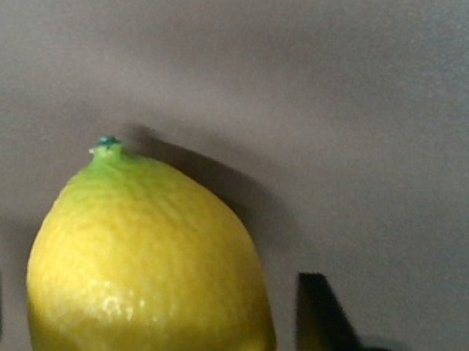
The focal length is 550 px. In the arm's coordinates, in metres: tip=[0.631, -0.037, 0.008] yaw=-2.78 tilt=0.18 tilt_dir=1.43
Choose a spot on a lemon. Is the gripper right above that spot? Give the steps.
Lemon: pixel (152, 321)
Where the gripper would land: (153, 281)
Offset right in the picture ≈ 0.008 m
Offset up in the picture ≈ 0.028 m (measured parallel to the ground, though from here the point appears below the landing spot)
Picture right, in the arm's axes = (cos(yaw), sin(yaw)) = (cos(-2.78), sin(-2.78)) = (-0.935, -0.354)
Picture up, in the arm's axes = (-sin(yaw), cos(yaw)) = (0.354, -0.935)
Move = offset right × picture right + offset up × picture up = 0.008 × (-0.935, -0.354) + 0.028 × (0.354, -0.935) = (0.002, -0.029) m
New position = tip + move = (0.631, -0.037) + (0.002, -0.029) = (0.633, -0.066) m
Distance to move = √(0.002² + (-0.029)²) = 0.029 m
Lined up (within 0.02 m)? 0.029 ≥ 0.02, so no
